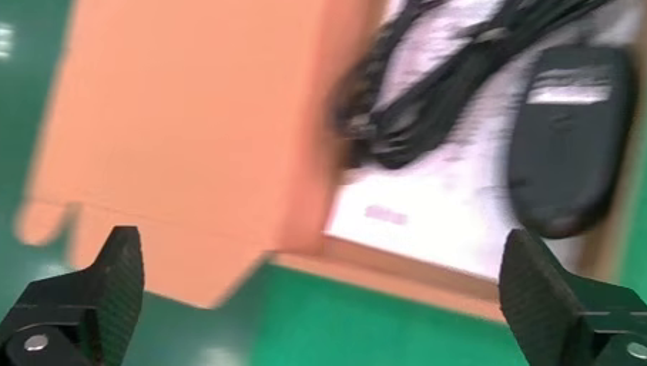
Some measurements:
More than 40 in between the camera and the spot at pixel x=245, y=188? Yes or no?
no
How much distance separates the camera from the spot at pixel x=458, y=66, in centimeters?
34.3 cm
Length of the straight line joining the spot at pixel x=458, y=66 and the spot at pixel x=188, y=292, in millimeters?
210 mm
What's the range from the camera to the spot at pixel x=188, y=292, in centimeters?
38.6 cm
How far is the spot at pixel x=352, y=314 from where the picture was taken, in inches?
14.4 in
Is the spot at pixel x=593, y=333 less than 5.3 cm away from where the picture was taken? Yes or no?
no
